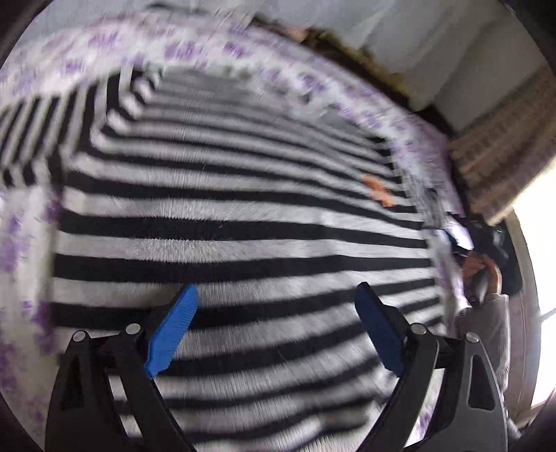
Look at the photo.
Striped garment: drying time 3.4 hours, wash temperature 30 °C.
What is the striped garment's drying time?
3.4 hours
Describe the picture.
A black and grey striped long-sleeved top is spread out on white fabric with purple flowers, with dark gripper fingers in the foreground and another gripper at the right edge.
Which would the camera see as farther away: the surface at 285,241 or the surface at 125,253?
The surface at 285,241
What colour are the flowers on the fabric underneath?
Purple
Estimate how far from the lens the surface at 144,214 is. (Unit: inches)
4.4 inches
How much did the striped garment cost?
I can't tell the price of the striped garment from the photo.
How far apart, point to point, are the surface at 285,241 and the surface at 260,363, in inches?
3.3 inches
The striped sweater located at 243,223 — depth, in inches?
5.5 inches
